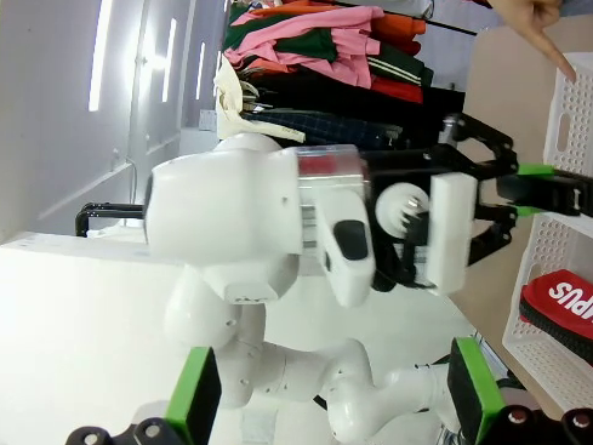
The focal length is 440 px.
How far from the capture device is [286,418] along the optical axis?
195.3cm

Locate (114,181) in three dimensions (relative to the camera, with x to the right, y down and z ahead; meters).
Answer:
(-1.602, -0.359, 3.630)

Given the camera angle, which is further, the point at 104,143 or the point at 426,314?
the point at 104,143

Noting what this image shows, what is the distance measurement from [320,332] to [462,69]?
199.4 cm

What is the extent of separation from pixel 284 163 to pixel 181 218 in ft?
0.287

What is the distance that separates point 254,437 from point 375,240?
1.965 m

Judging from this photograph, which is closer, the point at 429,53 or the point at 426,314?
the point at 426,314

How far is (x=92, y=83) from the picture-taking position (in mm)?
2880

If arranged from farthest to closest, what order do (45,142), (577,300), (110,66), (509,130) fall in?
1. (110,66)
2. (45,142)
3. (509,130)
4. (577,300)

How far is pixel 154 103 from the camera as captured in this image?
4656mm

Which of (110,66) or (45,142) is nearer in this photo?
(45,142)

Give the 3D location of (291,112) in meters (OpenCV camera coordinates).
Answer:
(-0.025, -0.488, 1.903)

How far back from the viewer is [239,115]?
191.5 cm

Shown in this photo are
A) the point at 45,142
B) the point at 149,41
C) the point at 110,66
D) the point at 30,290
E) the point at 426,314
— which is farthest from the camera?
the point at 149,41

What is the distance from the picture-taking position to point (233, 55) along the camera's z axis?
1.870 m

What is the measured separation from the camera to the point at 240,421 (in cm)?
193.4

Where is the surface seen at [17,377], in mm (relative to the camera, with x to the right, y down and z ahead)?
(-1449, 787, 1844)

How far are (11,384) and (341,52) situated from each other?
90.34 inches

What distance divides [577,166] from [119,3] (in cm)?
367.5

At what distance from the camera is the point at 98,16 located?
2.768m

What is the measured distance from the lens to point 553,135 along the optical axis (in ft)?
1.650

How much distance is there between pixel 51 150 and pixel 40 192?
27.1cm

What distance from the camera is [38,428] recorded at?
190.8cm
